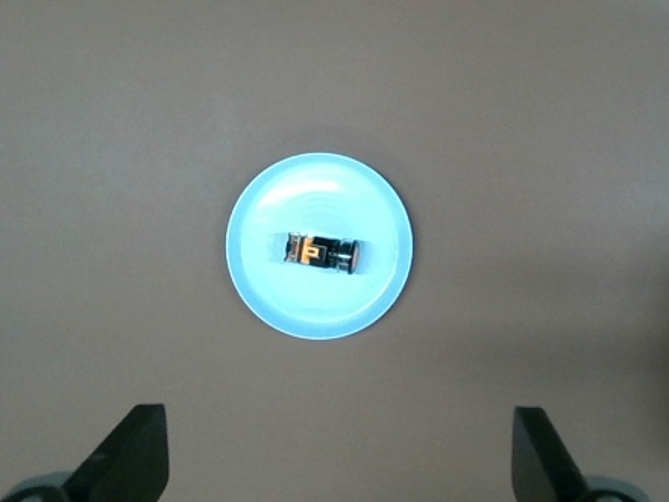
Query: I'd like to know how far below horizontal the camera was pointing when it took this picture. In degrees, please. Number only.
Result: 83
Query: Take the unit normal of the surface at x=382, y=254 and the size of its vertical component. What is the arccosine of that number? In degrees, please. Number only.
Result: 6
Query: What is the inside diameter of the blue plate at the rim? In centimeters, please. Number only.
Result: 17.2
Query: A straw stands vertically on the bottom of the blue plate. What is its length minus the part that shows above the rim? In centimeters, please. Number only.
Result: 1.1
